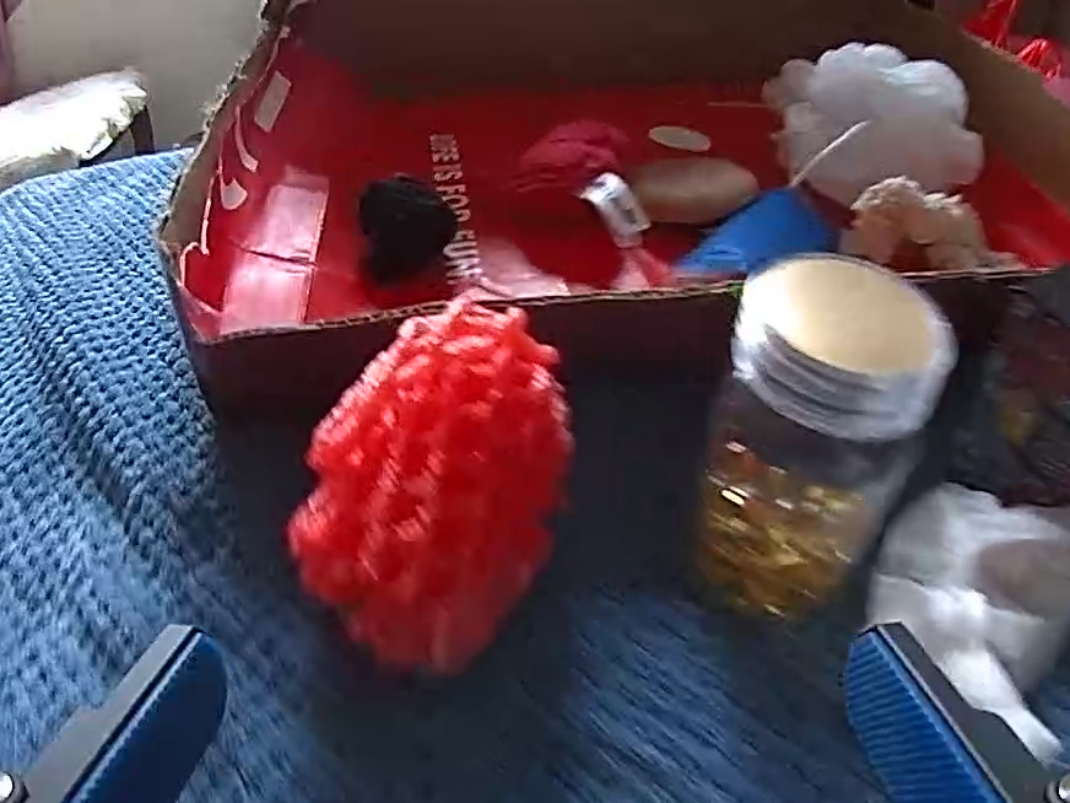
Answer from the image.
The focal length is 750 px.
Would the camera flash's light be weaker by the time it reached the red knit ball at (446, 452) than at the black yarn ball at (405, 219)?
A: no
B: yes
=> A
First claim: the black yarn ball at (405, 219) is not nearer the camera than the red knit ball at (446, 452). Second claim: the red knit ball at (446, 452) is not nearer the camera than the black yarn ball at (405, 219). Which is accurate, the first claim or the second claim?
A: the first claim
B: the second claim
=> A
